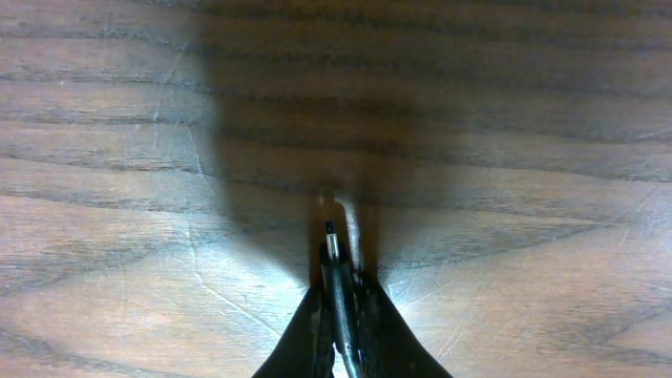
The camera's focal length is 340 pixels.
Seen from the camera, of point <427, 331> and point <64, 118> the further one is point <427, 331>.
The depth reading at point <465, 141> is 2.8 in.
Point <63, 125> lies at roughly 2.8 in from the camera.
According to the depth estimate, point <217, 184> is 3.1 in from the camera.
